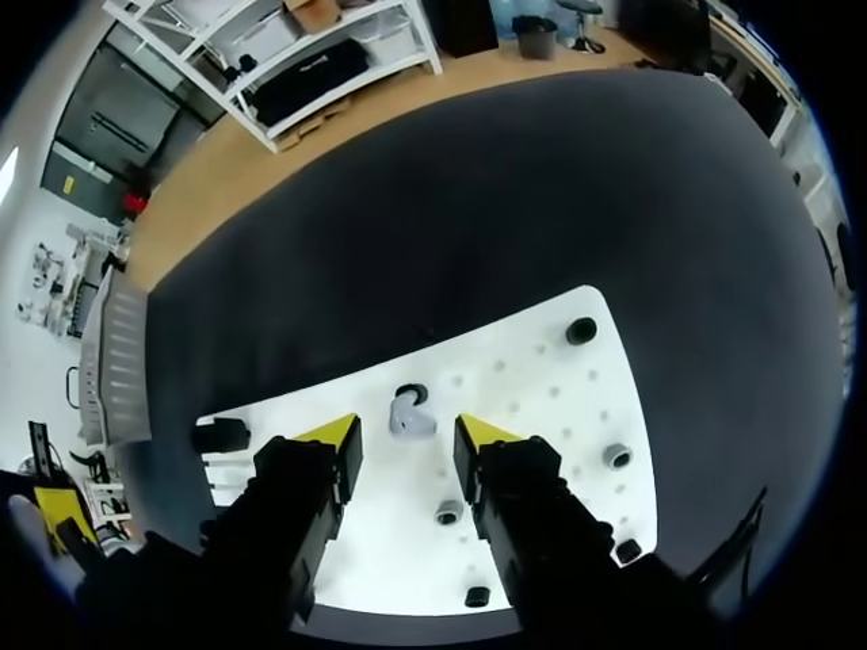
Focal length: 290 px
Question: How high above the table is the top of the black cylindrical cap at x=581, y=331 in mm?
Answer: Measured up from the table, the highest point of the black cylindrical cap at x=581, y=331 is at 16 mm.

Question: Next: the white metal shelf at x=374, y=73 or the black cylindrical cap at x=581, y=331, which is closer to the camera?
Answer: Weighing the white metal shelf at x=374, y=73 against the black cylindrical cap at x=581, y=331 for camera distance, the nearer is the black cylindrical cap.

